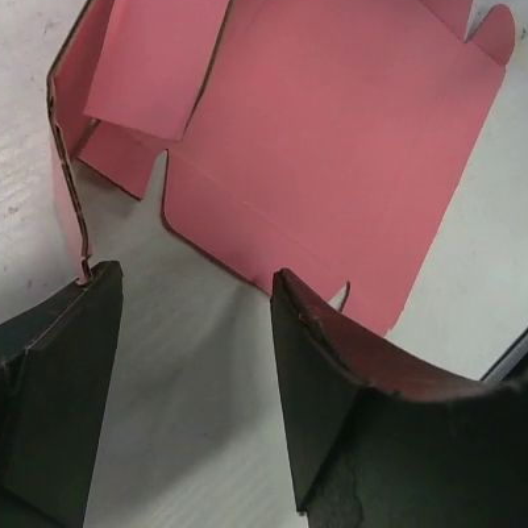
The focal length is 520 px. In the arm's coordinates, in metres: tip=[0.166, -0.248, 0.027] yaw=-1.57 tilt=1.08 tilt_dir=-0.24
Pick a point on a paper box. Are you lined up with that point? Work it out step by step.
Paper box: pixel (277, 41)
Going straight down, the gripper lands at: (180, 278)
Error right in the image ≈ 0.033 m
Error up in the image ≈ 0.083 m
Image right, in the arm's axes = (cos(yaw), sin(yaw)) = (cos(-1.57), sin(-1.57)) = (0.001, -1.000)
Image up, in the arm's axes = (-sin(yaw), cos(yaw)) = (1.000, 0.001)
Move = error right × image right + error up × image up = 0.033 × (0.001, -1.000) + 0.083 × (1.000, 0.001) = (0.083, -0.033) m
Target = tip + move = (0.166, -0.248) + (0.083, -0.033) = (0.249, -0.281) m
Length of the move = √(0.083² + (-0.033)²) = 0.089 m
Lined up (within 0.02 m)? 0.089 ≥ 0.02, so no
